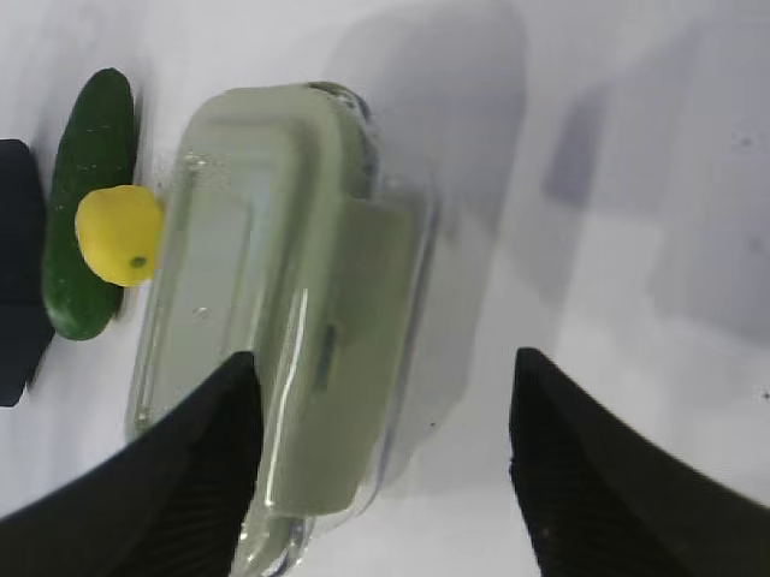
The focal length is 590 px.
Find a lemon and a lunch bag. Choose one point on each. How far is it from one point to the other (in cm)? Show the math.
Lemon: pixel (116, 235), depth ≈ 30.5 cm
Lunch bag: pixel (18, 271), depth ≈ 43.6 cm
Gap across the image ≈ 13.3 cm
Depth gap = 43.6 - 30.5 = 13.1 cm
Total distance = √(gap across the image² + depth gap²) = √(13.3² + 13.1²) = 18.7 cm
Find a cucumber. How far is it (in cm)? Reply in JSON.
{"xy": [99, 138], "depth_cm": 36.6}
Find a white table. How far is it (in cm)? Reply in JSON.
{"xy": [626, 302], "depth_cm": 14.7}
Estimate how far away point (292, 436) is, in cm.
15.1
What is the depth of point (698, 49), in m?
0.14
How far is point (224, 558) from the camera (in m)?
0.10
